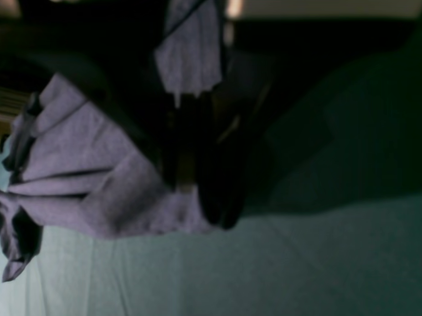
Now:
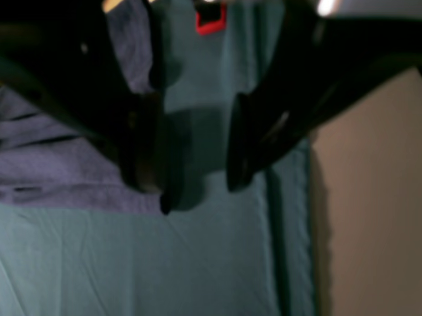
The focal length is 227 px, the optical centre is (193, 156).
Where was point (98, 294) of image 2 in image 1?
out of view
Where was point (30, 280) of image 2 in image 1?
[58, 292]
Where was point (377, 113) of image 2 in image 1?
out of view
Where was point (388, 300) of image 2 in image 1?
out of view
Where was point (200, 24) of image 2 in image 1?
out of view
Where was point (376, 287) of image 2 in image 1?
out of view
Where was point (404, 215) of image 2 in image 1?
out of view
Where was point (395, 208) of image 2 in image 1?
out of view
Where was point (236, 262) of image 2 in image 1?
out of view
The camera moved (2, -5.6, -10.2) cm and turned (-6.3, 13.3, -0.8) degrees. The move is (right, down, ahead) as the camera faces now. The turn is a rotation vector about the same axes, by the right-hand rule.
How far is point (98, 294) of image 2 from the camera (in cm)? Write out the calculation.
In image 1: out of view, so can't triangulate
Depth ≈ 26.6 cm
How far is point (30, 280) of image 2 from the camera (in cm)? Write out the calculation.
In image 1: (58, 292)
Lens distortion: too large to triangulate
Depth ≈ 34.0 cm
